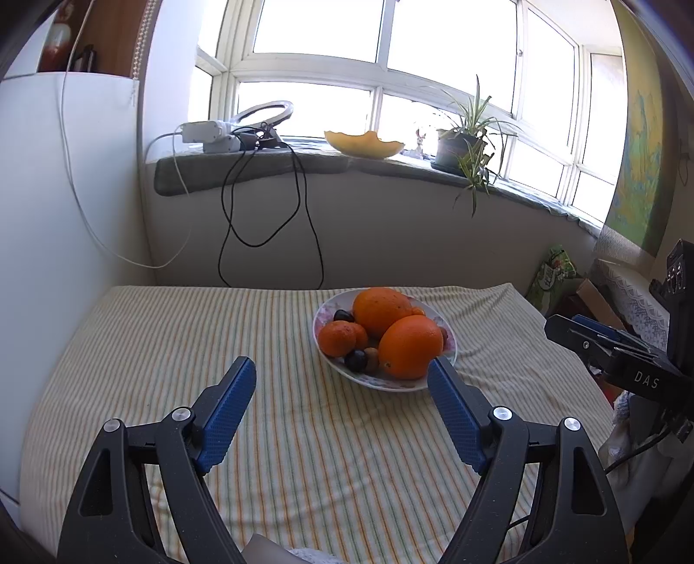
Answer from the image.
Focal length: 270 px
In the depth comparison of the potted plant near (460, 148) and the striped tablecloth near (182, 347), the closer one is the striped tablecloth.
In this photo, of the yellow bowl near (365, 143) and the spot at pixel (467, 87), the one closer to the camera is the yellow bowl near (365, 143).
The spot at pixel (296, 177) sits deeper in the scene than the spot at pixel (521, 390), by 0.215 meters.
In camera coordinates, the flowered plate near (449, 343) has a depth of 0.306 meters.
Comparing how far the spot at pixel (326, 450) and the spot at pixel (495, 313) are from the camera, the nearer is the spot at pixel (326, 450).
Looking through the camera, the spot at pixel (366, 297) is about 0.317 meters away.
